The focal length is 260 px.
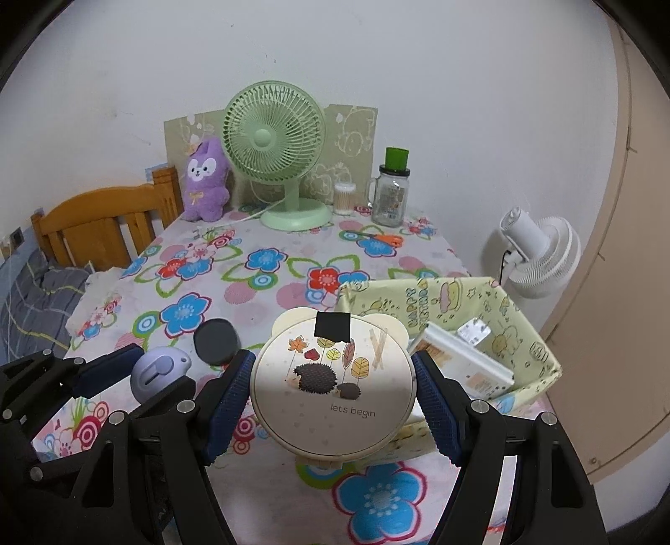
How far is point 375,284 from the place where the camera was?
252 mm

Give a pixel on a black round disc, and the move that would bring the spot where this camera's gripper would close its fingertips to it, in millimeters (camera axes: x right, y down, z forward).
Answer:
(215, 340), offset (-144, 28, 158)

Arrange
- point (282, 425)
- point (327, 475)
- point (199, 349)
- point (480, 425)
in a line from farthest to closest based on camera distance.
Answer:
point (199, 349)
point (327, 475)
point (282, 425)
point (480, 425)

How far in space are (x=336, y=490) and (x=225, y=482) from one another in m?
0.101

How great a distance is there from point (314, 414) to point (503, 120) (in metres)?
0.859

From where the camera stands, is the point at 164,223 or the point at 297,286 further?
the point at 164,223

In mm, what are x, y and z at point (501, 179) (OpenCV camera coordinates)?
(533, -340, 636)

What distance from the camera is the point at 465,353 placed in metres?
0.223

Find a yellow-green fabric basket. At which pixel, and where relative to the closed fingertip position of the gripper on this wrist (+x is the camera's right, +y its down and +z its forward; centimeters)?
(528, 336), offset (20.0, 1.4, 7.7)

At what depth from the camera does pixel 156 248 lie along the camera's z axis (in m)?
0.483

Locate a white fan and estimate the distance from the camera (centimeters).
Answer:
[540, 251], 56.5 centimeters

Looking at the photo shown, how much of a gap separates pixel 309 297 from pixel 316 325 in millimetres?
255

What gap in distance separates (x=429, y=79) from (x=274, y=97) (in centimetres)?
42.6

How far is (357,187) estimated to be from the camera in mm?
671

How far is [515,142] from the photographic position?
0.553m

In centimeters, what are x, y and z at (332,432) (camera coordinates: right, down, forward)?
(0.0, 5.6, 8.8)

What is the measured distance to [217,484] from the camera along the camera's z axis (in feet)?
0.546

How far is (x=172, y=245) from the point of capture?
49.7 cm

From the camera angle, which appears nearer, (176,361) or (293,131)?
(176,361)

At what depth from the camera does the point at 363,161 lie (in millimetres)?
628
